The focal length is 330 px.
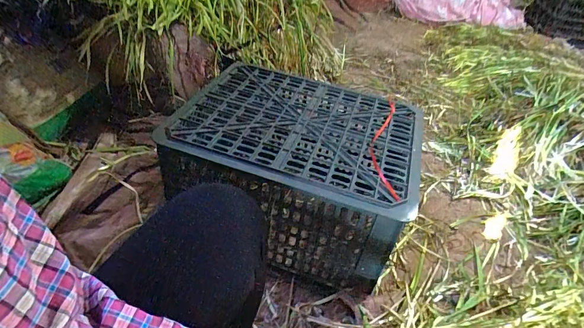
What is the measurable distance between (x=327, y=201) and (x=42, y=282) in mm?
396

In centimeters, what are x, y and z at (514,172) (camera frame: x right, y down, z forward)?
(70.2, 2.7, 105.0)

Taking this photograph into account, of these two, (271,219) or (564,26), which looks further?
(564,26)

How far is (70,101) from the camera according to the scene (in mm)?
937

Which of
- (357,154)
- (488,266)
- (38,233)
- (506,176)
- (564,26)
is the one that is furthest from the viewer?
(564,26)

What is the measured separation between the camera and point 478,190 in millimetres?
1028

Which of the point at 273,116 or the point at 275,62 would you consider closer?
the point at 273,116

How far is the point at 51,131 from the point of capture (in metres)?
0.941

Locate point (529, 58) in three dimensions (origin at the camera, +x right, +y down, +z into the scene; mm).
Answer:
(1121, -499, 1572)

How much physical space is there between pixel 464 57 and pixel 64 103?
70.62 inches

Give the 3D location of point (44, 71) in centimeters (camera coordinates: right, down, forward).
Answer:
(-65.4, -24.5, 88.0)

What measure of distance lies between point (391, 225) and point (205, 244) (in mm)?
421

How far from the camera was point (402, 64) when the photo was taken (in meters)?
1.675

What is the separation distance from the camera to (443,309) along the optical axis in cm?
71.6

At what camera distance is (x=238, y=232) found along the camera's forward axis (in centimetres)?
71.4

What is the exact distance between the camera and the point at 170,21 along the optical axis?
32.92 inches

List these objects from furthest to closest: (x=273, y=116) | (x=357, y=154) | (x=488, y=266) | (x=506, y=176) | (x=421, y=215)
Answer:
(x=506, y=176) > (x=421, y=215) > (x=488, y=266) > (x=273, y=116) > (x=357, y=154)

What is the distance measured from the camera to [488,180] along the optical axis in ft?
3.433

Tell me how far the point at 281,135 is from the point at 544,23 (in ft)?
7.845

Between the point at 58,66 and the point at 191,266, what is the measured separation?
0.640 meters

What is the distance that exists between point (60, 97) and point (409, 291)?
1038mm

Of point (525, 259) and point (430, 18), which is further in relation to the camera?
point (430, 18)

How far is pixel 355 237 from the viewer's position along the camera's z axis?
1.993ft
